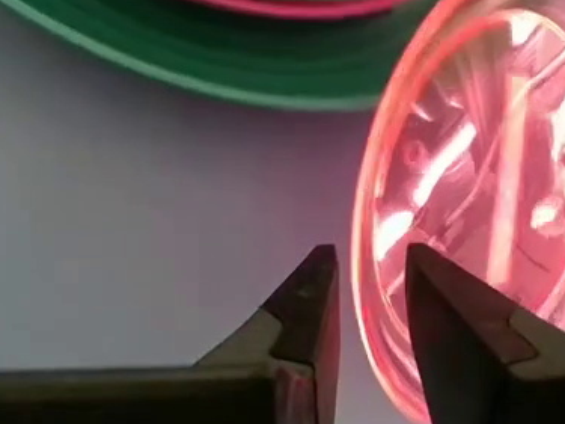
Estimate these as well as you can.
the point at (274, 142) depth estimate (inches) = 7
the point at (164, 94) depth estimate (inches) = 6
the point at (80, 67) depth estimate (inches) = 6
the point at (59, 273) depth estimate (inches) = 6
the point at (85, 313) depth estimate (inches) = 6
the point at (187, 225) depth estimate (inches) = 6
